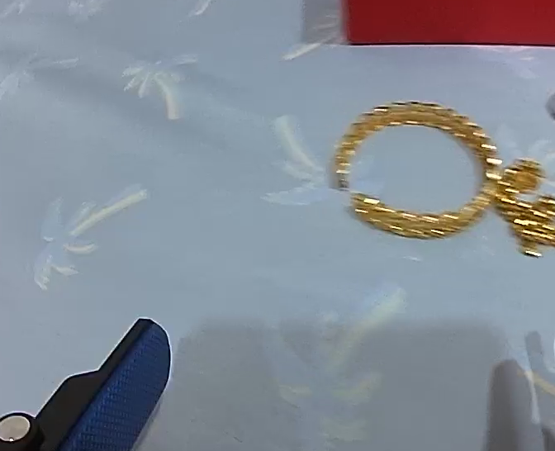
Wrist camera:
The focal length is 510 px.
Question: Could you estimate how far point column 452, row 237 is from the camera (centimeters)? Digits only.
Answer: 16

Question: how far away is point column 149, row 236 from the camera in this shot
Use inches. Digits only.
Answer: 7

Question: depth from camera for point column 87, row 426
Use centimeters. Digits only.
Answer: 8

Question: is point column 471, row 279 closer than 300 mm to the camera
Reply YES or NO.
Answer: YES

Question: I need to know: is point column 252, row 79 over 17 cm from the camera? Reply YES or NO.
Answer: YES

